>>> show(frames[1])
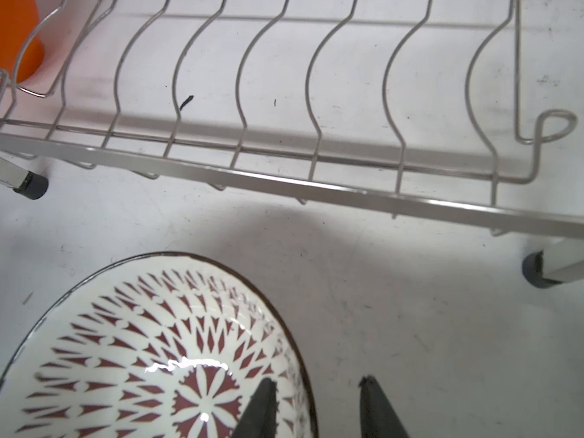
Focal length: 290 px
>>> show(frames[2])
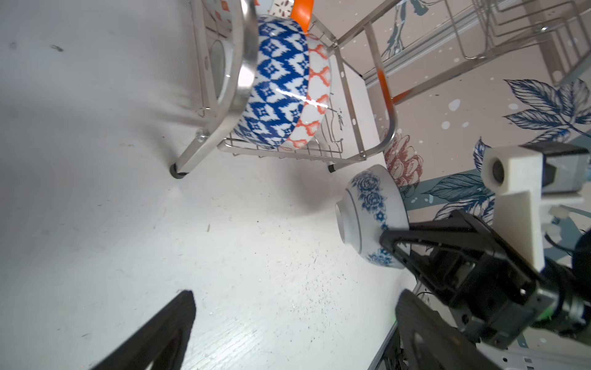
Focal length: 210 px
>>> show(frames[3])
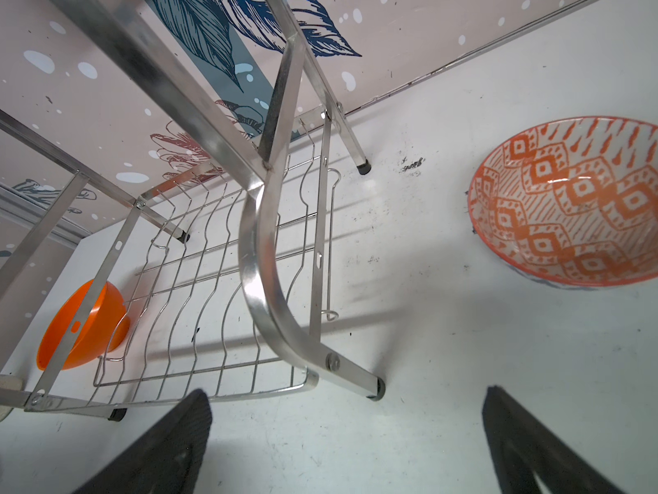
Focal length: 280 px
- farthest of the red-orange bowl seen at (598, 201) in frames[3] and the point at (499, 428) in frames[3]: red-orange bowl seen at (598, 201) in frames[3]
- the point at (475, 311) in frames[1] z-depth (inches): 5
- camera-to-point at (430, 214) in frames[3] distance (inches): 10
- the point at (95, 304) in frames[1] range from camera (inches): 5
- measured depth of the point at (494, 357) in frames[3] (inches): 7
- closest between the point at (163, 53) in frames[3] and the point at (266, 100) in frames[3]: point at (163, 53) in frames[3]
